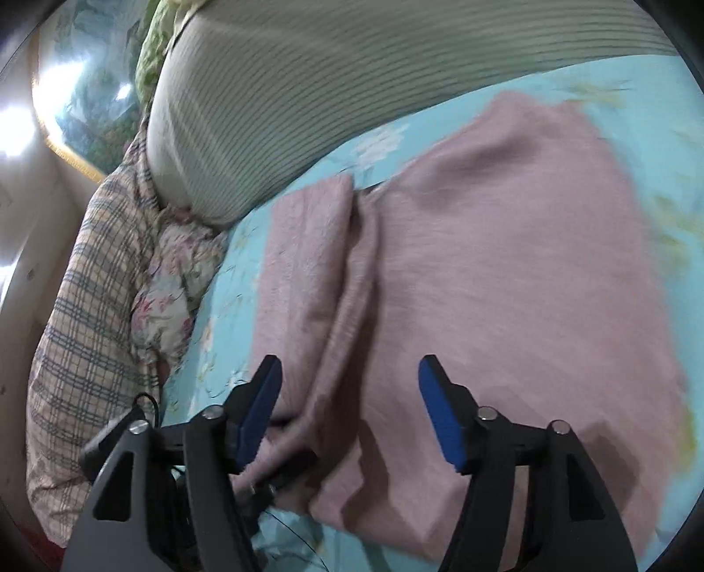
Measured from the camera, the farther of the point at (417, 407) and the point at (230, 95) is the point at (230, 95).
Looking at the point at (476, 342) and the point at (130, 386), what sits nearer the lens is the point at (476, 342).
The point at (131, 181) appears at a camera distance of 53.9 cm.
